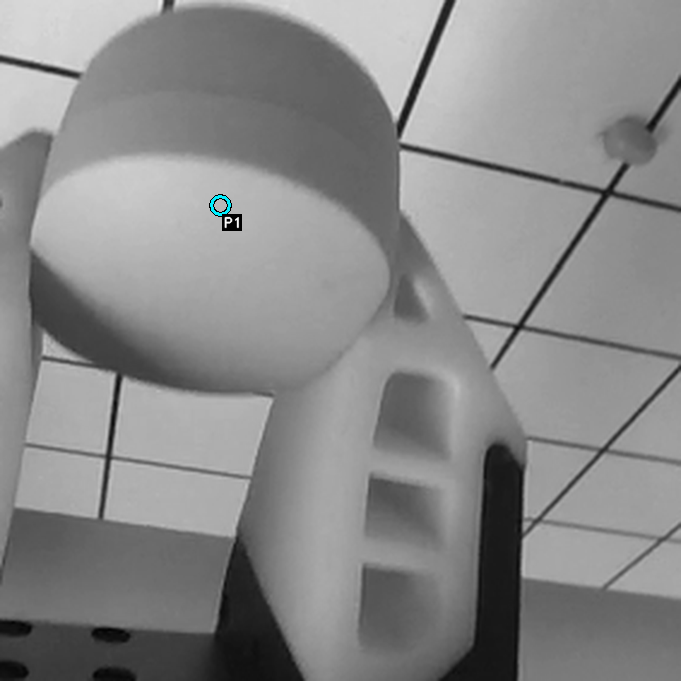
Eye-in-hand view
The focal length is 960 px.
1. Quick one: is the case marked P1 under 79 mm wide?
yes
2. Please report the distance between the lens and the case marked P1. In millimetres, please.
97 mm
